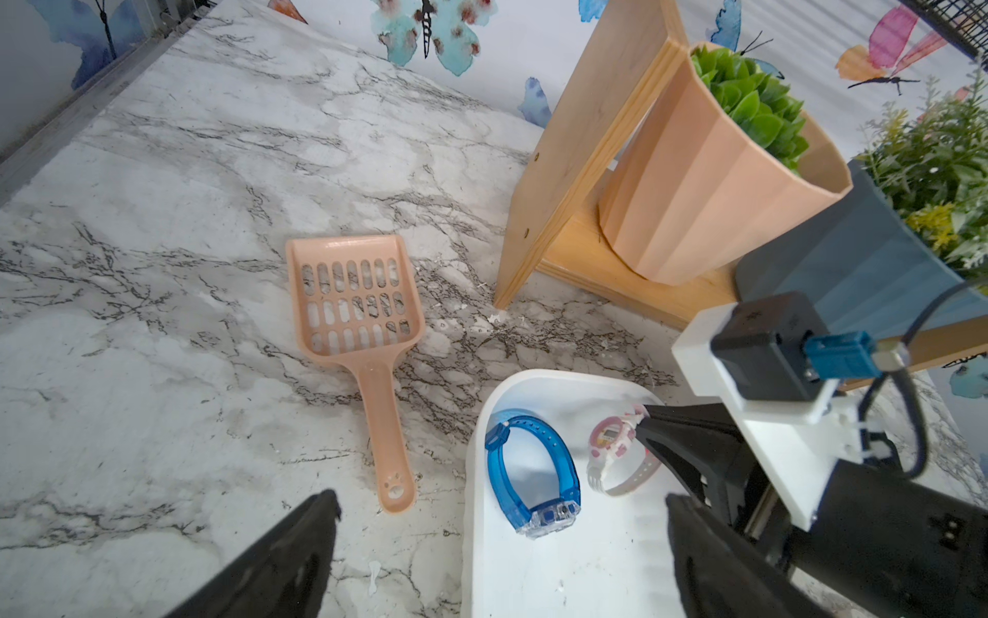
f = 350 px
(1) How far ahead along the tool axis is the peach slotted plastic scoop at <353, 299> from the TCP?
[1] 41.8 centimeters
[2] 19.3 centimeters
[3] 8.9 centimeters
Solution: [2] 19.3 centimeters
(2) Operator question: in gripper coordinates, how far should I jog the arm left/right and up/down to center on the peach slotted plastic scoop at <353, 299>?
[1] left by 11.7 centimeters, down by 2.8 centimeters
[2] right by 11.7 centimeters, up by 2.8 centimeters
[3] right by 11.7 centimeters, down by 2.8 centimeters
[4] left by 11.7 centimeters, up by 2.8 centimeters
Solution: [1] left by 11.7 centimeters, down by 2.8 centimeters
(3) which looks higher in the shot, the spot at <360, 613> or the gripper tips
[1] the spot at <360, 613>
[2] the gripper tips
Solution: [2] the gripper tips
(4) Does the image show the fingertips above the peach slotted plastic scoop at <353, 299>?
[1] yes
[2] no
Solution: [2] no
